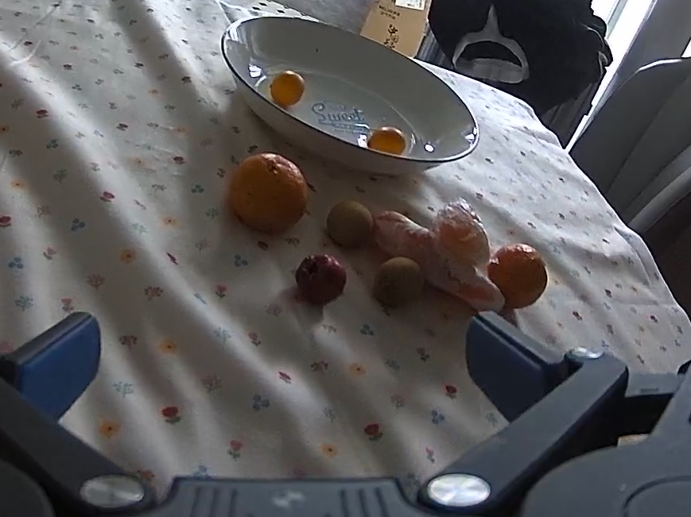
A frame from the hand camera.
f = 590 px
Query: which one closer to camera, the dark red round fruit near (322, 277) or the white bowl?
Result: the dark red round fruit
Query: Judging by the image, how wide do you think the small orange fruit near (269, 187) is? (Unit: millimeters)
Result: around 40 mm
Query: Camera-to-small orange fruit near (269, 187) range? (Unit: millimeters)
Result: around 306 mm
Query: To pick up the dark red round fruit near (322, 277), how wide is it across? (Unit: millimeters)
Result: around 24 mm
